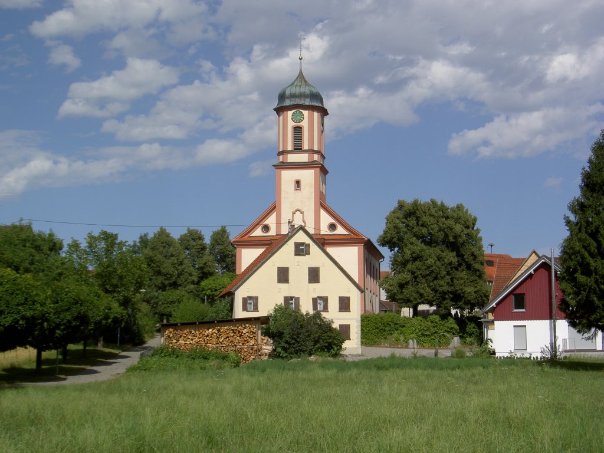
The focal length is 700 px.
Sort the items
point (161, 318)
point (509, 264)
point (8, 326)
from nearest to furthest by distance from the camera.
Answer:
1. point (8, 326)
2. point (509, 264)
3. point (161, 318)

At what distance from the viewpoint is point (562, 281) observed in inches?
1072

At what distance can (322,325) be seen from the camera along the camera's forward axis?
116ft

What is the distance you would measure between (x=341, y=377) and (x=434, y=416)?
10.1 m

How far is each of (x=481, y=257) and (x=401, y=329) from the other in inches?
378

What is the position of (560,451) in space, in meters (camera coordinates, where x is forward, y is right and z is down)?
(10.12, 3.73, 3.26)

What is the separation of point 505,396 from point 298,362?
44.7 ft

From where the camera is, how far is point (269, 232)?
6006 cm

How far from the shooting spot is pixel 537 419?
42.3 feet

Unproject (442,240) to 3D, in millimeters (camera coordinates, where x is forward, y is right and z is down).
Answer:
(58000, 11668, 1150)

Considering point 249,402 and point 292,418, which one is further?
point 249,402

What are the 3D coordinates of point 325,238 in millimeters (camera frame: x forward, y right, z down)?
(58844, 1961, 1018)

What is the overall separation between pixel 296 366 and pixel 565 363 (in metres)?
13.0

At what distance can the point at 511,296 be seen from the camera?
42812 millimetres

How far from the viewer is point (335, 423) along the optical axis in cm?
1205

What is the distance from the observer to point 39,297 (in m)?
27.2

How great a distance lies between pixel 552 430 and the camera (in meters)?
11.6

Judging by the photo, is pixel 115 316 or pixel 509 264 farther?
pixel 509 264

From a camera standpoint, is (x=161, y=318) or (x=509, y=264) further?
(x=161, y=318)

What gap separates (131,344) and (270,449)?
160 feet

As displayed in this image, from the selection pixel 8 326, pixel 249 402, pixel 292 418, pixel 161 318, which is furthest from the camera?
pixel 161 318

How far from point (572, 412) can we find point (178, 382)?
453 inches

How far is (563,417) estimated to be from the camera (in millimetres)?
13180
